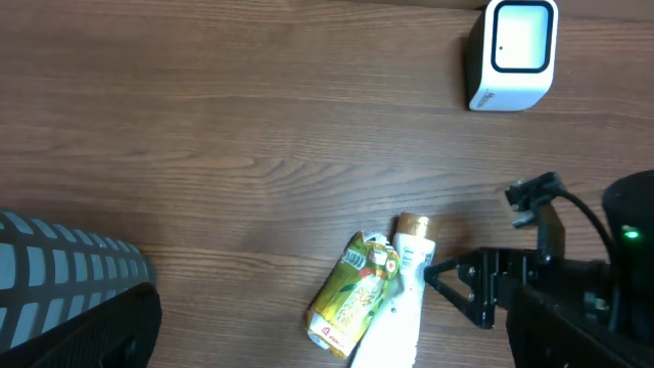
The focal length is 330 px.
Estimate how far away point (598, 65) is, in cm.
47.7
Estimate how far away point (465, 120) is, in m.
0.46
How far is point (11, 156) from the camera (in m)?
0.44
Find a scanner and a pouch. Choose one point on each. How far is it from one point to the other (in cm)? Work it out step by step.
Scanner: at (516, 51), depth ≈ 39.9 cm
Pouch: at (353, 291), depth ≈ 36.6 cm
Difference in the image plane ≈ 34.4 cm
Depth difference = 39.9 − 36.6 = 3.3 cm
Straight-line distance = √(difference in the image plane² + depth difference²) = √(34.4² + 3.3²) = 34.6 cm
